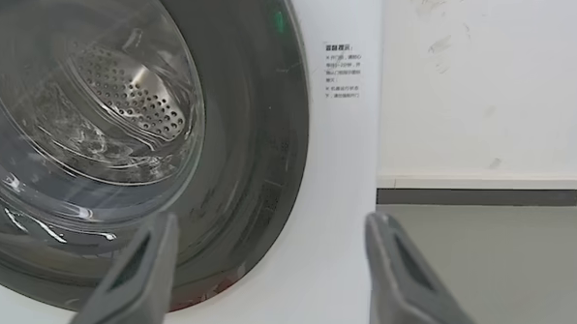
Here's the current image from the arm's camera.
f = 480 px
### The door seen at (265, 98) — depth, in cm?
around 39.1 centimetres

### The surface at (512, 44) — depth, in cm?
around 97.3 centimetres

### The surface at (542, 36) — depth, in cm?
around 96.0 centimetres

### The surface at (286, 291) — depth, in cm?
around 53.9 centimetres

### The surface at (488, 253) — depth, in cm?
around 97.9 centimetres

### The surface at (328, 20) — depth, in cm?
around 40.2 centimetres

